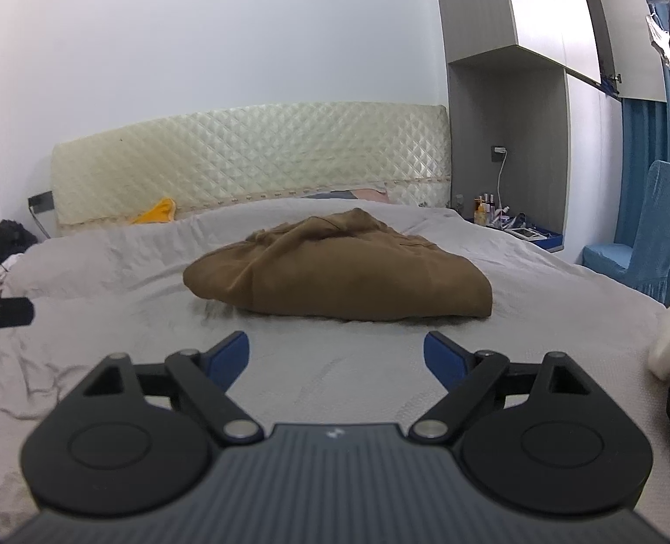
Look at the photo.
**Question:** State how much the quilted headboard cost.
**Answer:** Can't tell from the photo.

**Question:** What's the camera-distance offset of the point at (494, 200) beyond the point at (151, 118) (centimetres)? Digits only.
**Answer:** 43.2

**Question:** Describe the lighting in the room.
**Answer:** Bright and fairly even.

**Question:** The point at (496, 161) and the garment at (345, 272): which is further from the camera?
**Answer:** point at (496, 161)

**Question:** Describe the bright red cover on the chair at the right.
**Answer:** The chair's cover is blue, not red.

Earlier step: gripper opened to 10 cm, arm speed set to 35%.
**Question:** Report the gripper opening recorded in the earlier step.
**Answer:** 10 cm

